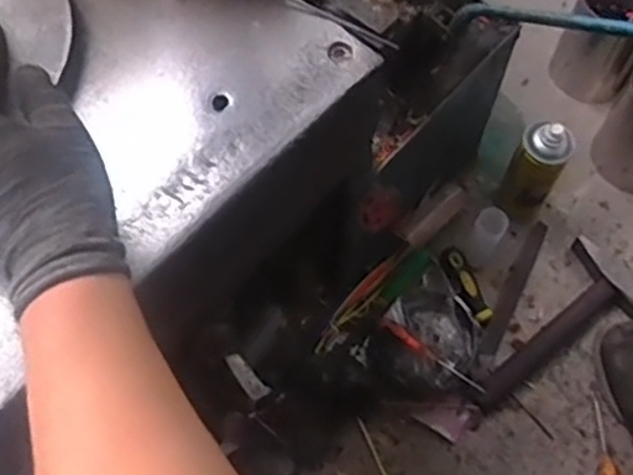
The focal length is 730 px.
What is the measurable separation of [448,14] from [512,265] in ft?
1.242

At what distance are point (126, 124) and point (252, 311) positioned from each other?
35.3 centimetres

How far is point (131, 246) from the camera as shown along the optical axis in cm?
48.9

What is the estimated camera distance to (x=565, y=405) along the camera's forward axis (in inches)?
34.76

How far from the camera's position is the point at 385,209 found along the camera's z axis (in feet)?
2.509

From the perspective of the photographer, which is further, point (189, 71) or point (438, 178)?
point (438, 178)

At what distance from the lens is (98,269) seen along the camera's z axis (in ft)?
1.273

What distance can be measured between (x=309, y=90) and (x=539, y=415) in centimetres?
54.2

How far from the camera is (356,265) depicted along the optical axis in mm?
933

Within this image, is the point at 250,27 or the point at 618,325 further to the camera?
the point at 618,325

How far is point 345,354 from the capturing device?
0.898 metres

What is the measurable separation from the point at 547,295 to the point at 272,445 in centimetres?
40.3

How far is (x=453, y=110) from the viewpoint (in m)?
0.941

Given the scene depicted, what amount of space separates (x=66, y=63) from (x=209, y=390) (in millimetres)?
435

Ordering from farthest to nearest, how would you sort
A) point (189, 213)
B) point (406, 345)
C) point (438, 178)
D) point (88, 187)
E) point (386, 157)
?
point (438, 178)
point (406, 345)
point (386, 157)
point (189, 213)
point (88, 187)

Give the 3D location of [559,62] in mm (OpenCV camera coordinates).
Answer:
(375, -270, 1099)

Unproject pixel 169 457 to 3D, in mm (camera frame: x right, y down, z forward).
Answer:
(-66, 99, 333)

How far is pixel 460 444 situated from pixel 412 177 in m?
0.356

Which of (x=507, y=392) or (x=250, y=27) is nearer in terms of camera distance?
(x=250, y=27)

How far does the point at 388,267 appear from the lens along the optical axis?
36.82 inches

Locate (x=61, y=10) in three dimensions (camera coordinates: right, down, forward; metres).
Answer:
(-0.190, -0.170, 0.551)

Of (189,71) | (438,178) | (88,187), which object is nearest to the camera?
(88,187)

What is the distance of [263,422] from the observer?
0.839 metres
